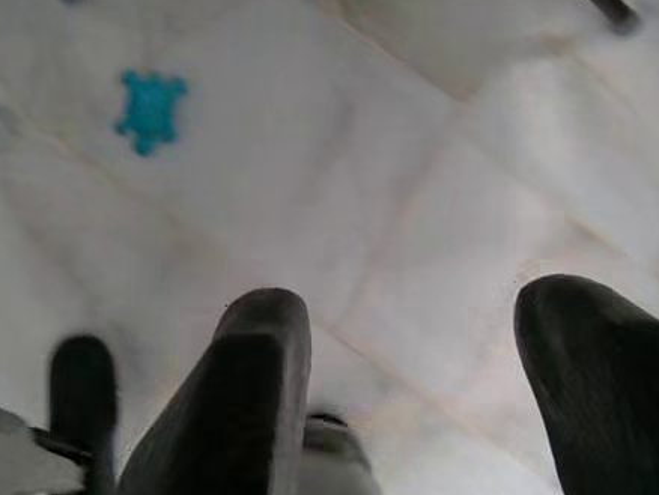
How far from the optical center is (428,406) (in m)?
0.613

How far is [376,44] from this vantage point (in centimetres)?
65.9

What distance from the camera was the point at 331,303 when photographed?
2.051 feet

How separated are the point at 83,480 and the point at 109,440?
0.100 metres

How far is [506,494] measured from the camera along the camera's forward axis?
604mm

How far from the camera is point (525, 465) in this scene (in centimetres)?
60.7

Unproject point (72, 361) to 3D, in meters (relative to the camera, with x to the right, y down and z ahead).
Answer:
(-0.259, 0.116, 0.601)

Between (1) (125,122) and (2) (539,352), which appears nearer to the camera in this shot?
(2) (539,352)

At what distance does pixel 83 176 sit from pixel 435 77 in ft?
1.271

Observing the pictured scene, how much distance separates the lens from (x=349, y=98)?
65.1cm

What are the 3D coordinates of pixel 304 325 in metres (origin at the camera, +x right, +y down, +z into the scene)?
(-0.004, 0.012, 0.094)

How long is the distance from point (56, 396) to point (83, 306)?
0.311 feet

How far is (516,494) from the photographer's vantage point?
604 mm

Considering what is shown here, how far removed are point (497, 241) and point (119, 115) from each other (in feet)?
1.376

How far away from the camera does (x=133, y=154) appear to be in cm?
64.0

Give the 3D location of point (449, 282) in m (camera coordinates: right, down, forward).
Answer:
(0.124, 0.037, 0.629)

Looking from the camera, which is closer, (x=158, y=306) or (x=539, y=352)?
(x=539, y=352)

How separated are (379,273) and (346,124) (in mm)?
162

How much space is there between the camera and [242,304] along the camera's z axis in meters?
0.090

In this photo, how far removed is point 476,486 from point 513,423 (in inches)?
2.95

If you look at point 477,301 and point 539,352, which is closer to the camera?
point 539,352
